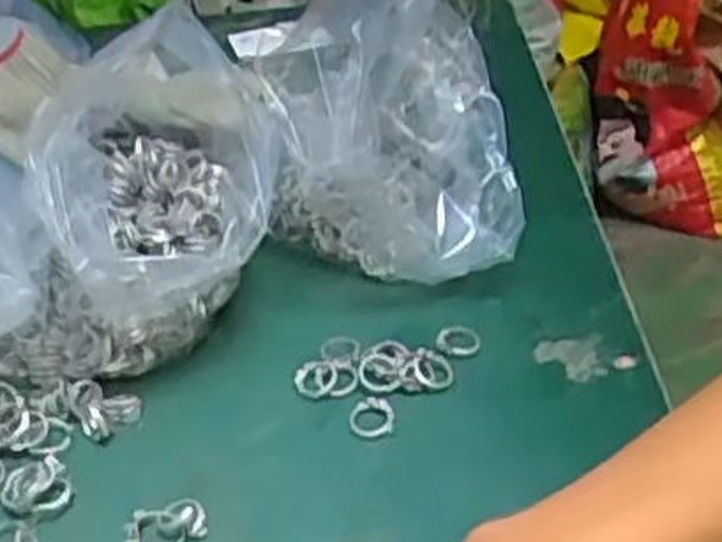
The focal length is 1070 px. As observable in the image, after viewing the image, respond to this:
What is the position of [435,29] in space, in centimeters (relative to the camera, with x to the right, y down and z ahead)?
(4.1, -13.3, 59.4)

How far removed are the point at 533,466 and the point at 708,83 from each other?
152.3 centimetres

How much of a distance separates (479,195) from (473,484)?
170 millimetres

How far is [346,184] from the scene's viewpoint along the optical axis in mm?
587

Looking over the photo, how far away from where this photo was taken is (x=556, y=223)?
611 mm

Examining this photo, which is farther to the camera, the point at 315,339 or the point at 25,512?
the point at 315,339

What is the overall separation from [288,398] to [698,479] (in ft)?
0.727

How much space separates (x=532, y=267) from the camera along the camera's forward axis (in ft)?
1.876

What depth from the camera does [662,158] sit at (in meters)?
1.910

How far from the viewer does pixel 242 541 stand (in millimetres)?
435

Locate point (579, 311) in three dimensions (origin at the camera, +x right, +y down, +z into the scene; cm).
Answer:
(11.1, 2.1, 54.7)

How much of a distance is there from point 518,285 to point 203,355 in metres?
0.166

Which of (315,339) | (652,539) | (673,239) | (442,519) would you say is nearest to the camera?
(652,539)

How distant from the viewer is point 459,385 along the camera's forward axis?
50.4cm

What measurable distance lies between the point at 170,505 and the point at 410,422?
114 mm

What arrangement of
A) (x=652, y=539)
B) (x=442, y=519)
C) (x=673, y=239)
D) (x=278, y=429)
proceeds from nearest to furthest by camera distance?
(x=652, y=539) → (x=442, y=519) → (x=278, y=429) → (x=673, y=239)

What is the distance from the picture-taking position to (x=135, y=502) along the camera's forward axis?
45.4cm

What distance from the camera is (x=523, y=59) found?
78.8 cm

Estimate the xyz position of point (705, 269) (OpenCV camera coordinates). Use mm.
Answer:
(588, -2, 1856)

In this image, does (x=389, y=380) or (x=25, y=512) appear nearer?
(x=25, y=512)

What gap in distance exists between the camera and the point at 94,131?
22.69 inches

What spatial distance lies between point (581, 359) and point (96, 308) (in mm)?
234

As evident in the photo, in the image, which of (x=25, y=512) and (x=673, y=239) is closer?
(x=25, y=512)
